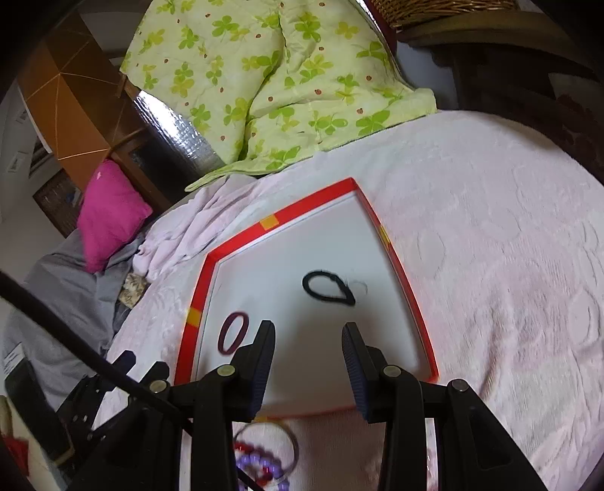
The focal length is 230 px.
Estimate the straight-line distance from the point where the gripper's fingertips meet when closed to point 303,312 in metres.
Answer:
0.099

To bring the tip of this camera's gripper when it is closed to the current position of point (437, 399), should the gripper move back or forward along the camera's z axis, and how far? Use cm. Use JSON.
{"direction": "back", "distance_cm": 6.7}

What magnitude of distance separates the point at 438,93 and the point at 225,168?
85.8cm

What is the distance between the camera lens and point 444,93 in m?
0.608

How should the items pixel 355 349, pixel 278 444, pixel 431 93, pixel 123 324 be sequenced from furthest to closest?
pixel 123 324 → pixel 431 93 → pixel 278 444 → pixel 355 349

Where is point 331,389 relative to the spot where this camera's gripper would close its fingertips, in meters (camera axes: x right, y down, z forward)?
(0.019, 0.062, 0.037)

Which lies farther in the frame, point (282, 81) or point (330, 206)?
point (282, 81)

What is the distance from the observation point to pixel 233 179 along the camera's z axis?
575 mm

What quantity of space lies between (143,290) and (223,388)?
27.26 inches

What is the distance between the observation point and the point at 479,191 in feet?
0.702

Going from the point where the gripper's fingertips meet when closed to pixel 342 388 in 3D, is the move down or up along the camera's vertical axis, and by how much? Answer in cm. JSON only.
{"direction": "down", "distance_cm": 5.9}

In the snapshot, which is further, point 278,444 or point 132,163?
point 132,163

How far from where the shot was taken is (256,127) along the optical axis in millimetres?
678

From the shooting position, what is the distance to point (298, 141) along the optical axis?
0.576 metres

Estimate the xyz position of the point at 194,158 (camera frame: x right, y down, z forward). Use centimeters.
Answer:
(-50.6, -48.7, 88.4)

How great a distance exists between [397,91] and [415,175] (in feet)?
1.594

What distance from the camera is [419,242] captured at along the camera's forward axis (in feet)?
0.710

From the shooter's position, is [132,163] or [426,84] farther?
[132,163]

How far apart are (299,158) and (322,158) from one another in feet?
0.284

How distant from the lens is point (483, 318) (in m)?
0.143

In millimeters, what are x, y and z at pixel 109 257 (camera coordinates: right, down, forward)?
(-737, -33, 636)

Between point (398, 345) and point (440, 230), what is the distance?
0.428ft

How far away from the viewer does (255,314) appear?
10.18 inches

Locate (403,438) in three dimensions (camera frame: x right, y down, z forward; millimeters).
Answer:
(25, 45, 44)

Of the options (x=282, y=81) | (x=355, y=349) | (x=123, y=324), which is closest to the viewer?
(x=355, y=349)

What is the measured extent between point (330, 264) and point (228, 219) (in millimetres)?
360

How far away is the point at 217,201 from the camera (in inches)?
20.41
